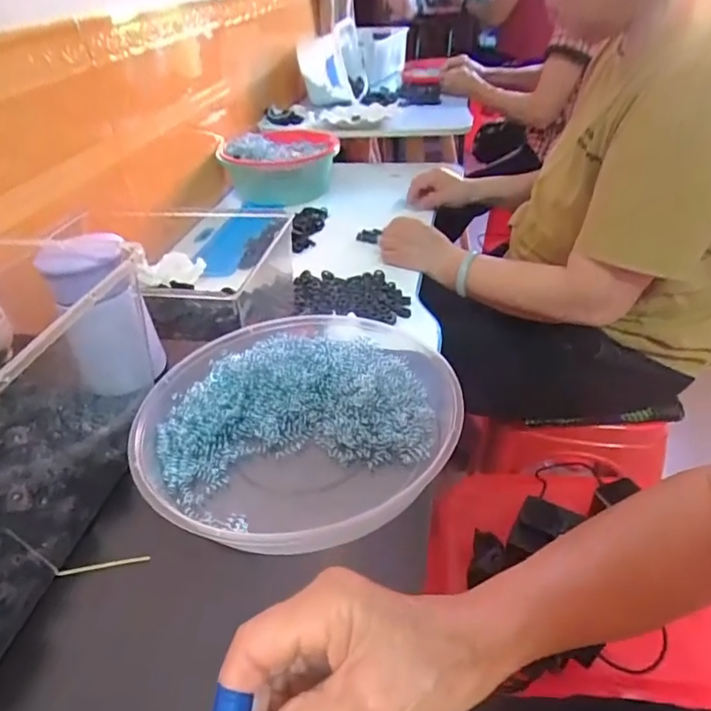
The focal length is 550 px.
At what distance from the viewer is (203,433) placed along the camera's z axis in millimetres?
422

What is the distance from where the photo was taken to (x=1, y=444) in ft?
1.280

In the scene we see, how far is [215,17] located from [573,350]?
1056 mm

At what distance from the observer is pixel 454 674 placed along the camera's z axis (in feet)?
0.729

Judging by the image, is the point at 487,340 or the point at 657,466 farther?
the point at 657,466

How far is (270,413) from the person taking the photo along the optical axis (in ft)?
1.413

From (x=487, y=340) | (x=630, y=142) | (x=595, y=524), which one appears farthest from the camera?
(x=487, y=340)

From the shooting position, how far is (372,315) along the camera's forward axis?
729mm

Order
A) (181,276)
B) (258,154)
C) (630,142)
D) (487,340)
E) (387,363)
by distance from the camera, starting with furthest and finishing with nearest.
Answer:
(258,154) > (181,276) > (487,340) > (630,142) > (387,363)

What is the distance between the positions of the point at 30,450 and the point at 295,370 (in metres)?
0.201

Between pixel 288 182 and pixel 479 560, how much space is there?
801 mm

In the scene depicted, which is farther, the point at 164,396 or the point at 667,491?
the point at 164,396

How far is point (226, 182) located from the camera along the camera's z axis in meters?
1.198

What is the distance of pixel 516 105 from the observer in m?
1.417

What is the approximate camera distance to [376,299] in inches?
30.09

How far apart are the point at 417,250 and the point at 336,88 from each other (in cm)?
88.8

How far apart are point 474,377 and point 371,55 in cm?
144.7

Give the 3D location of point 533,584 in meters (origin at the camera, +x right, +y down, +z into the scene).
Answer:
(0.088, 0.114, 0.273)

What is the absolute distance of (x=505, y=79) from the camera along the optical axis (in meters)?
1.486

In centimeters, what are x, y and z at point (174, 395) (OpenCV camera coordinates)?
(-14.4, 3.2, 43.9)

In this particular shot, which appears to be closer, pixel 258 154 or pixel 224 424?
pixel 224 424

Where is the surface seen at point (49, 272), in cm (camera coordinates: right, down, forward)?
(-23.3, -6.3, 41.8)

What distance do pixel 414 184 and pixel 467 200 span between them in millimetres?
102
